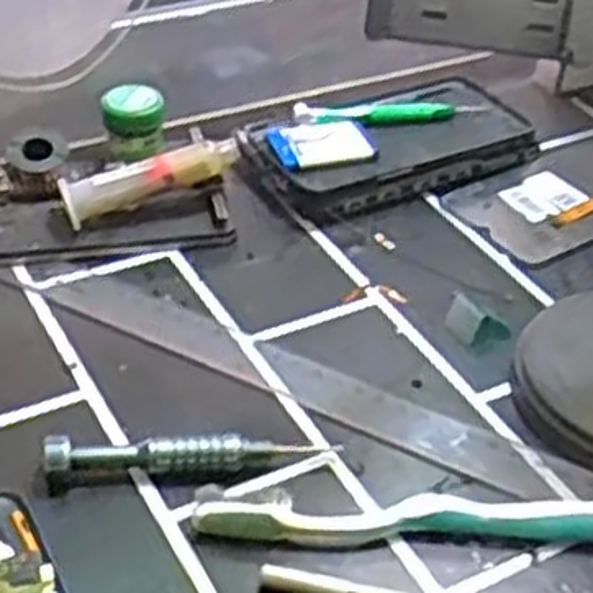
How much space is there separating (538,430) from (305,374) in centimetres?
9.7

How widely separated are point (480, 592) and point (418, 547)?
0.027 metres

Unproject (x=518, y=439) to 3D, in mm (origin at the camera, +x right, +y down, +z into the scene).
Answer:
(89, 57, 449)

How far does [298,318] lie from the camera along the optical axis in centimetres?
50.1

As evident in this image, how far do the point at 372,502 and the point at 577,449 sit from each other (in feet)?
0.275

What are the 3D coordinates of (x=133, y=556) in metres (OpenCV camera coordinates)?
(-0.058, 0.092, 0.397)

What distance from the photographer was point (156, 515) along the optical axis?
0.412 meters

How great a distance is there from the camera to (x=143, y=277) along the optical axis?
51.9 centimetres

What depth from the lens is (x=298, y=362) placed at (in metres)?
0.475

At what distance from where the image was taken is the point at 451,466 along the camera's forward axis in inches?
17.22

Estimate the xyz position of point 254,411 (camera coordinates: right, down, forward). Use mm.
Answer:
(-17, 47, 454)

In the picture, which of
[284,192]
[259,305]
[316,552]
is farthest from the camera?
[284,192]

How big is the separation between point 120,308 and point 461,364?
0.153 m

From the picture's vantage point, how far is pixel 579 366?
1.493 feet

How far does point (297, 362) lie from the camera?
475 mm

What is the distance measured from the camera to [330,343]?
1.598 ft

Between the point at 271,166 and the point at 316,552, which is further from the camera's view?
the point at 271,166

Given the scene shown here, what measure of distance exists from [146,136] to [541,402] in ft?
0.784

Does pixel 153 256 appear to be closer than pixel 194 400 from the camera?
No

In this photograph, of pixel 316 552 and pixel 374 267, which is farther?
pixel 374 267

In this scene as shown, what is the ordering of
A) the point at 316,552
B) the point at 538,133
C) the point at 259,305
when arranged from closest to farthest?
the point at 316,552
the point at 259,305
the point at 538,133

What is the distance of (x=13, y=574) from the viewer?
14.87 inches

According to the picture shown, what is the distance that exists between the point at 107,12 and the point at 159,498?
257mm
